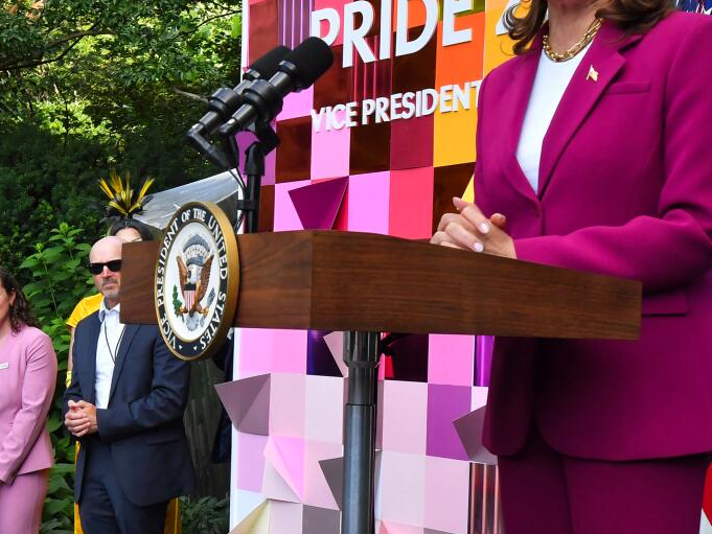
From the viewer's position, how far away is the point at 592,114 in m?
1.58

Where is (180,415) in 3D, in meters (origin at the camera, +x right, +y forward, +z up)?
(-0.65, 4.87, -0.55)

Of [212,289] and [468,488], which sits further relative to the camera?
[468,488]

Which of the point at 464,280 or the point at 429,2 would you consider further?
the point at 429,2

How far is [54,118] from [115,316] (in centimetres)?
1132

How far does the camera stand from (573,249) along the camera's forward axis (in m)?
1.46

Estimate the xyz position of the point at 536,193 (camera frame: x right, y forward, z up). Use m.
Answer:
(0.23, 1.63, 0.09)

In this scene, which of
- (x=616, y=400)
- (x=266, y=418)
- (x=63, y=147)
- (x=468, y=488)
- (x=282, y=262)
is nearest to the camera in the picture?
(x=282, y=262)

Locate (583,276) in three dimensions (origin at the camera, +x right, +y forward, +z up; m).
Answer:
(0.24, 1.38, -0.01)

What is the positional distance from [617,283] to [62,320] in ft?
21.5

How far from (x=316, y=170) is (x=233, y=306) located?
136 inches

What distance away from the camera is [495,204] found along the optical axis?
1696 mm

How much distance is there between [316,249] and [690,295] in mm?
548

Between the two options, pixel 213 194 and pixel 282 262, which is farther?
pixel 213 194

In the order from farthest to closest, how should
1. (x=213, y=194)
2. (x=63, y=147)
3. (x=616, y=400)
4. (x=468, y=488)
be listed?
1. (x=63, y=147)
2. (x=213, y=194)
3. (x=468, y=488)
4. (x=616, y=400)

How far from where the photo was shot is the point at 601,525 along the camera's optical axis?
150 cm

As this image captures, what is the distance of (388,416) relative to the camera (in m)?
4.39

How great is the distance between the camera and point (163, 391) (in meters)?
4.84

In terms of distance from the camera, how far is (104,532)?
4.91 metres

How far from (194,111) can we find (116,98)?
1.19 meters

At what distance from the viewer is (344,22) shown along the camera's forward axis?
4.66 m

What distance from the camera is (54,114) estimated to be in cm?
1585

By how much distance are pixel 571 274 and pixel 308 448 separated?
3.45m
